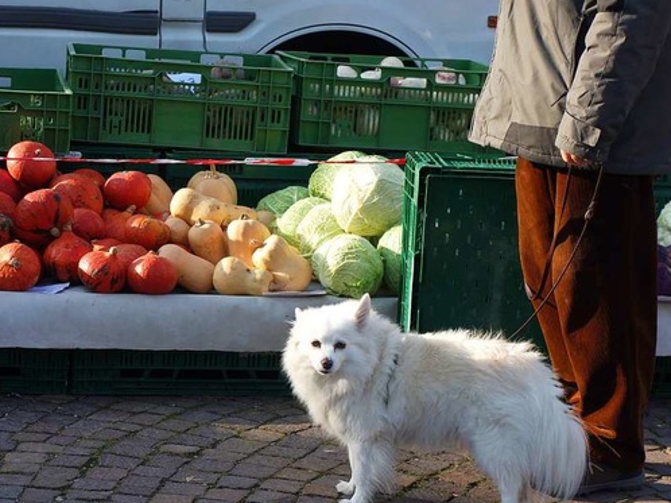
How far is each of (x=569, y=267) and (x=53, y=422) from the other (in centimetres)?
244

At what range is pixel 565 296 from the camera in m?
8.04

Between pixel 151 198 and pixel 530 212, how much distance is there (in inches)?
123

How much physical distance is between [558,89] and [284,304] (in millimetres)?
2369

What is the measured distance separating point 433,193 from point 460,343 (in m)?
1.58

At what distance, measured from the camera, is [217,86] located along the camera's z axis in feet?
37.5

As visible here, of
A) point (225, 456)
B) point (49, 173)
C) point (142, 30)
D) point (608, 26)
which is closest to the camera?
point (608, 26)

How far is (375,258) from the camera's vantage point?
9948 mm

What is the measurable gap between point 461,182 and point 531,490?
1980 millimetres

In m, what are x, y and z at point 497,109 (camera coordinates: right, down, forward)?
(0.60, -0.53, 8.07)

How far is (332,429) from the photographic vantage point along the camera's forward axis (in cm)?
798

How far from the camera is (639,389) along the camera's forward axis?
819 cm

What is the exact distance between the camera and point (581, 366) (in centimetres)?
815

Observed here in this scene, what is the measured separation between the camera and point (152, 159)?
11345mm

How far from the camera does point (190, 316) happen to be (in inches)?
374

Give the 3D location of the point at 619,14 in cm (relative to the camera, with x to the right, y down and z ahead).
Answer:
(93, -78, 713)

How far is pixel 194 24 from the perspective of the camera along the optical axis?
534 inches

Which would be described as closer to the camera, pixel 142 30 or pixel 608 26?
pixel 608 26

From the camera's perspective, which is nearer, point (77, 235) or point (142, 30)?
point (77, 235)

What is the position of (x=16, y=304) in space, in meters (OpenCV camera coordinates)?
(-1.38, 0.23, 9.36)

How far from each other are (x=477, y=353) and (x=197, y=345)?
6.58 ft

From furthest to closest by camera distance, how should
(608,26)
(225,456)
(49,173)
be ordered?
(49,173) → (225,456) → (608,26)
